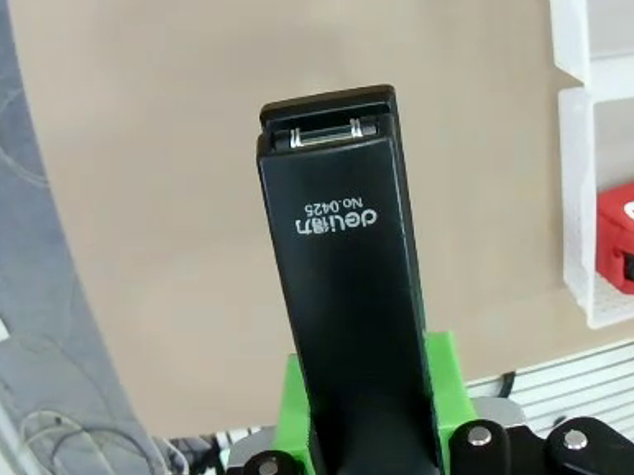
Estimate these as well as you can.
viewer distance to the surface at (631, 78): 41.3cm
viewer distance to the surface at (84, 457): 173.3cm
viewer distance to the small black stapler at pixel (349, 301): 11.7cm
viewer distance to the surface at (112, 209): 48.3cm
viewer distance to the surface at (115, 130): 45.7cm
